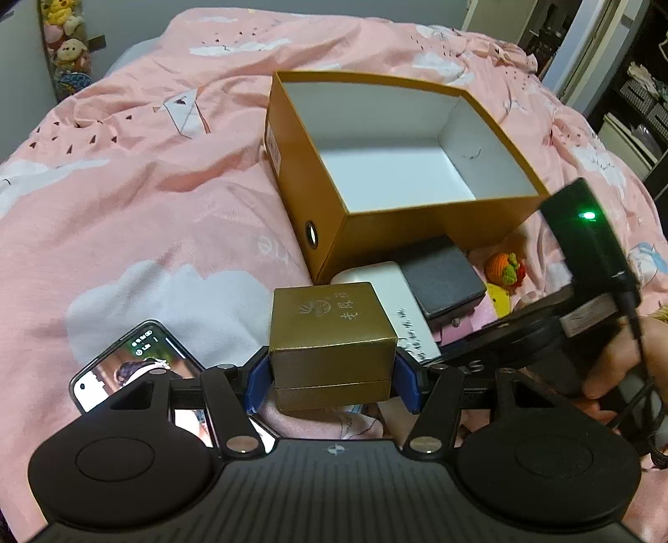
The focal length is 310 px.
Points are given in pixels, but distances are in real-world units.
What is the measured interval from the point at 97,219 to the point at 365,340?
229 mm

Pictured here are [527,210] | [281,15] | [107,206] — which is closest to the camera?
[107,206]

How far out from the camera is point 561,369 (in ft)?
0.410

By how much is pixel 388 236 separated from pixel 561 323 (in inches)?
6.32

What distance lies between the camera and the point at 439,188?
1.377 feet

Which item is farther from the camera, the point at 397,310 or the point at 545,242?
the point at 545,242

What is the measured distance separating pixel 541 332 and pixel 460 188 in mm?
360

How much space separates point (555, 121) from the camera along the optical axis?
2.244 feet

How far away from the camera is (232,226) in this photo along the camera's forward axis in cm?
23.9

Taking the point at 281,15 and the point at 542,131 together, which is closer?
the point at 542,131

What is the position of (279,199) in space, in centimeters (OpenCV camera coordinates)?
(-5.9, -8.5, 32.0)

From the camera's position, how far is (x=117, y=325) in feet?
0.491

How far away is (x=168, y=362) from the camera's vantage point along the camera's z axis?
151 mm

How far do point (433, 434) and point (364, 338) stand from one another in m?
0.070

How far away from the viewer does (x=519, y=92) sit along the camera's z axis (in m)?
0.774

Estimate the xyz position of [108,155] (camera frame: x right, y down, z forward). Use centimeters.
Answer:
(-28.4, -15.5, 29.3)

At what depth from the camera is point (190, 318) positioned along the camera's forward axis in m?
0.172
